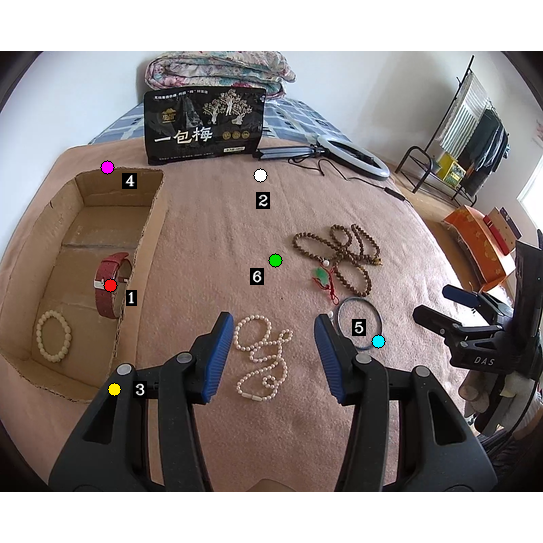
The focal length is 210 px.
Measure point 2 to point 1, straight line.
12 inches
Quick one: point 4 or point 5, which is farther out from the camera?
point 4
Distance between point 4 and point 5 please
22 inches
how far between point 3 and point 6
9 inches
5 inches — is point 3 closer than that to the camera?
yes
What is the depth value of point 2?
14 inches
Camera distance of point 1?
5 inches
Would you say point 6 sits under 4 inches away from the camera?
no
